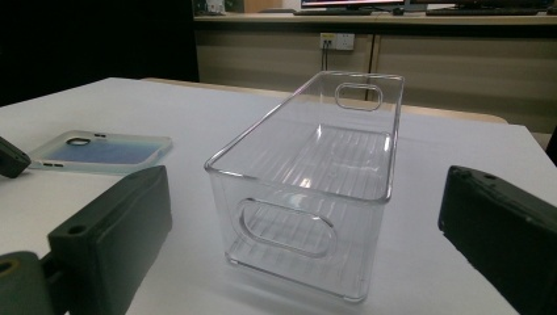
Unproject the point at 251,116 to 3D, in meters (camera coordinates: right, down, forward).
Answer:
(-0.040, -0.062, 0.430)

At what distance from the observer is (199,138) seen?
0.37m

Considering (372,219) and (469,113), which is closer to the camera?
(372,219)

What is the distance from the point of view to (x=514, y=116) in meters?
1.34

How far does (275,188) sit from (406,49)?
1.47m

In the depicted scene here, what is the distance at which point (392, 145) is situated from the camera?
0.571 ft

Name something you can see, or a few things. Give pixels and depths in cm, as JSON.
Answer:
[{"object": "wall socket", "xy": [336, 41], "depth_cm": 143.6}]

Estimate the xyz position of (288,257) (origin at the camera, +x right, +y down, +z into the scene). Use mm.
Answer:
(6, 61, 173)

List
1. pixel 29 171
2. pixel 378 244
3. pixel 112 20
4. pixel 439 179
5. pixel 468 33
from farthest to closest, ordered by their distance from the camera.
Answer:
pixel 468 33
pixel 112 20
pixel 29 171
pixel 439 179
pixel 378 244

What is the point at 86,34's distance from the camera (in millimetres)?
929

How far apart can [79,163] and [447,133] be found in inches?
17.08

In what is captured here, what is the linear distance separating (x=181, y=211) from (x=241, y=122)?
0.20m

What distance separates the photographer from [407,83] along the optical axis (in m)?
1.43

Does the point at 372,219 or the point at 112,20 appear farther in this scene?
the point at 112,20

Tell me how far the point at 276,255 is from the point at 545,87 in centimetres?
163.0

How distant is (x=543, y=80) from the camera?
4.060 feet

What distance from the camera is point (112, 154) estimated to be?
333 millimetres

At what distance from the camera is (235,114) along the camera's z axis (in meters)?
0.44
